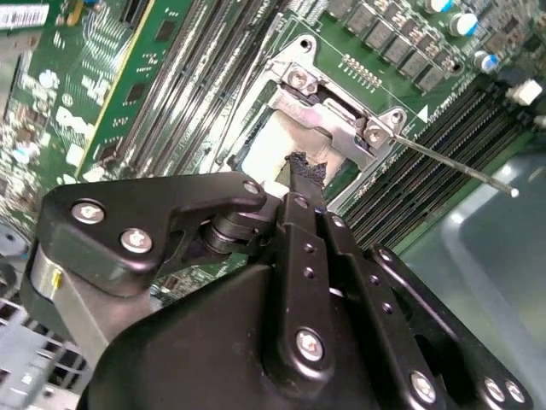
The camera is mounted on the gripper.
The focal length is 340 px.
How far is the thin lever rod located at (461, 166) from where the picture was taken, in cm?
roughly 12.1 cm
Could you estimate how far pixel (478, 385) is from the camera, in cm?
roughly 7.6 cm
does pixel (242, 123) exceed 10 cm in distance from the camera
yes
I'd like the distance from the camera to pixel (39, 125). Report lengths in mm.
roughly 174 mm
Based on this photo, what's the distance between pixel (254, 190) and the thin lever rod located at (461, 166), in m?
roughly 0.075 m
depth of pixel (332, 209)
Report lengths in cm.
roughly 19.1 cm
